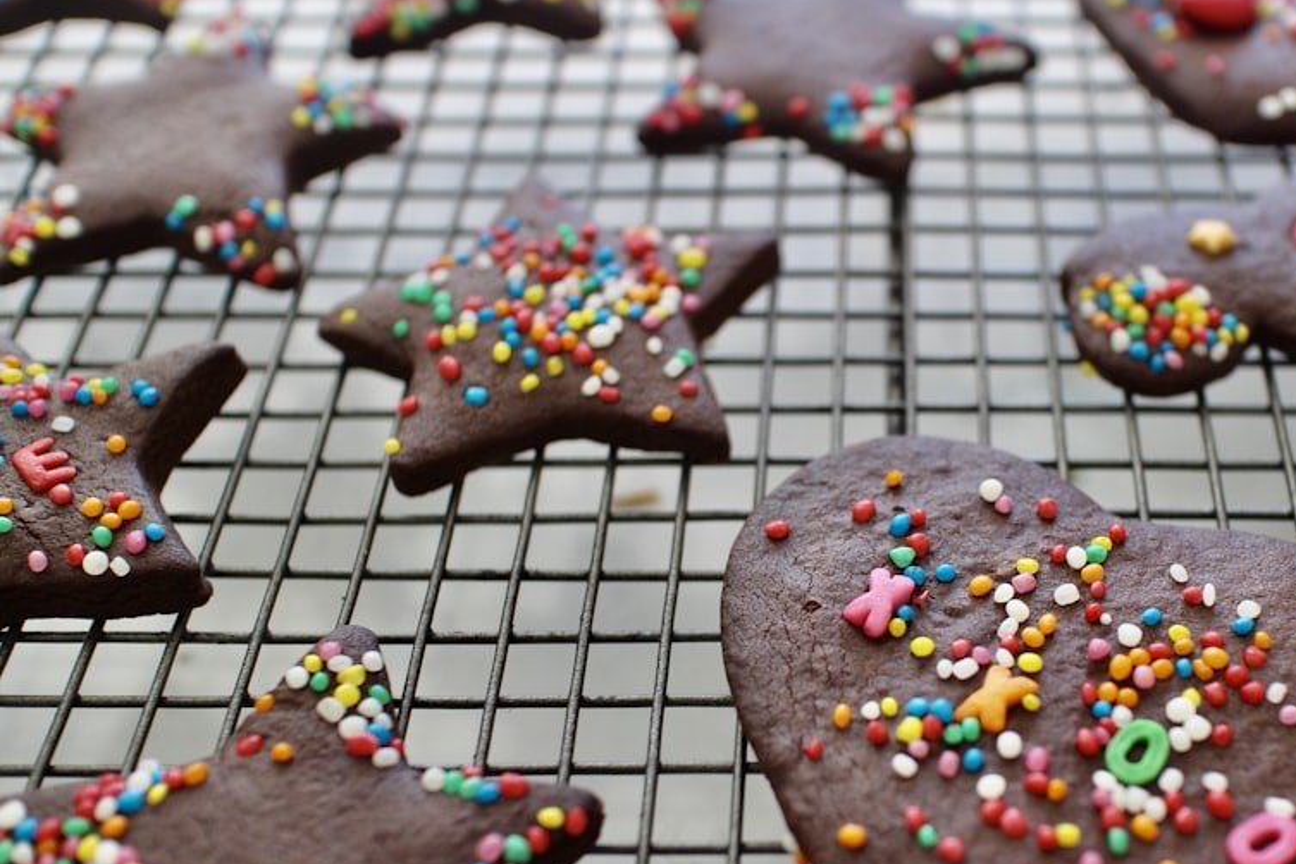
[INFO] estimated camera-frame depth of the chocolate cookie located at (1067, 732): 28 centimeters.
